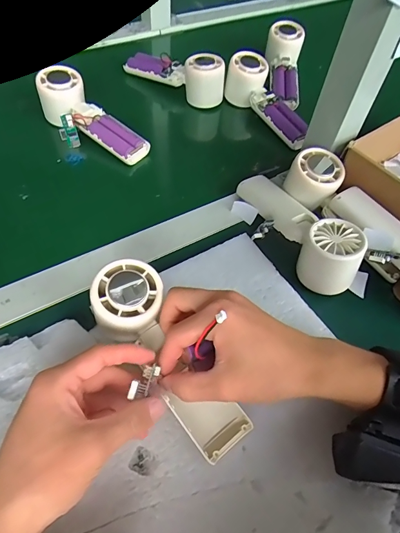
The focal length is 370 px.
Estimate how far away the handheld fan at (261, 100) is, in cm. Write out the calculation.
Opposite edges: (228, 67), (307, 126)
Actual size ≈ 13.8 cm
Size in pixels = √((307 − 228)² + (126 − 67)²) = 99 px
Distance = focal length × actual size / size in pixels = 370 × 13.8 / 99 = 51.6 cm
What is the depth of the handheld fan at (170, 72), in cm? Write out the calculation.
Opposite edges: (123, 69), (224, 70)
Actual size ≈ 15.0 cm
Size in pixels = √((224 − 123)² + (70 − 69)²) = 101 px
Distance = focal length × actual size / size in pixels = 370 × 15.0 / 101 = 55.0 cm
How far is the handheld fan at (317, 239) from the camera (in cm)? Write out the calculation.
Opposite edges: (236, 192), (362, 259)
Actual size ≈ 14.7 cm
Size in pixels = √((362 − 236)² + (259 − 192)²) = 143 px
Distance = focal length × actual size / size in pixels = 370 × 14.7 / 143 = 38.0 cm
